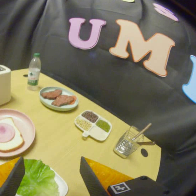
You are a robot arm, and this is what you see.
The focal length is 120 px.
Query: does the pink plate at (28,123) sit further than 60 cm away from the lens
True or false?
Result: False
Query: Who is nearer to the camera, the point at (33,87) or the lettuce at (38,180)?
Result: lettuce at (38,180)
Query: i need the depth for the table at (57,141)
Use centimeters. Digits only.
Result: 35.8
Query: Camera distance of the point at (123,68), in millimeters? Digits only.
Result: 643
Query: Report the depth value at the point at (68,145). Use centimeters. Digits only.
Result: 36.2
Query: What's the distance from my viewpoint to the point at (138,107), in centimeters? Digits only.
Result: 67.1
